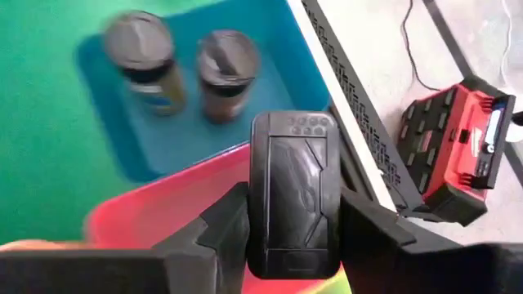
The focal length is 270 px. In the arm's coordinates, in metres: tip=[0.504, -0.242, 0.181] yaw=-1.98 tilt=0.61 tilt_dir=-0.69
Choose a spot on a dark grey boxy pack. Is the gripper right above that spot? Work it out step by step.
Dark grey boxy pack: pixel (292, 192)
Where the gripper would land: (288, 193)
Offset right in the image ≈ -0.005 m
Offset up in the image ≈ -0.001 m
Image right, in the arm's axes = (cos(yaw), sin(yaw)) = (cos(-1.98), sin(-1.98)) = (-0.398, -0.917)
Image up, in the arm's axes = (-sin(yaw), cos(yaw)) = (0.917, -0.398)
Move = offset right × image right + offset up × image up = -0.005 × (-0.398, -0.917) + (-0.001) × (0.917, -0.398) = (0.001, 0.005) m
New position = tip + move = (0.504, -0.242) + (0.001, 0.005) = (0.505, -0.237) m
Length of the move = √(0.001² + 0.005²) = 0.005 m
Lined up (within 0.02 m)? 0.005 < 0.02, so yes
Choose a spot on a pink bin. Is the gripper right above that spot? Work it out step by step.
Pink bin: pixel (155, 220)
Where the gripper would land: (288, 193)
Offset right in the image ≈ -0.083 m
Offset up in the image ≈ -0.018 m
Image right, in the arm's axes = (cos(yaw), sin(yaw)) = (cos(-1.98), sin(-1.98)) = (-0.398, -0.917)
Image up, in the arm's axes = (-sin(yaw), cos(yaw)) = (0.917, -0.398)
Move = offset right × image right + offset up × image up = -0.083 × (-0.398, -0.917) + (-0.018) × (0.917, -0.398) = (0.017, 0.083) m
New position = tip + move = (0.504, -0.242) + (0.017, 0.083) = (0.521, -0.159) m
Length of the move = √(0.017² + 0.083²) = 0.085 m
Lined up (within 0.02 m)? 0.085 ≥ 0.02, so no
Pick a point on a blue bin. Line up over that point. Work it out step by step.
Blue bin: pixel (188, 122)
Where the gripper would land: (288, 193)
Offset right in the image ≈ -0.059 m
Offset up in the image ≈ 0.082 m
Image right, in the arm's axes = (cos(yaw), sin(yaw)) = (cos(-1.98), sin(-1.98)) = (-0.398, -0.917)
Image up, in the arm's axes = (-sin(yaw), cos(yaw)) = (0.917, -0.398)
Move = offset right × image right + offset up × image up = -0.059 × (-0.398, -0.917) + 0.082 × (0.917, -0.398) = (0.099, 0.021) m
New position = tip + move = (0.504, -0.242) + (0.099, 0.021) = (0.603, -0.221) m
Length of the move = √(0.099² + 0.021²) = 0.101 m
Already lined up (within 0.02 m)? 0.101 ≥ 0.02, so no
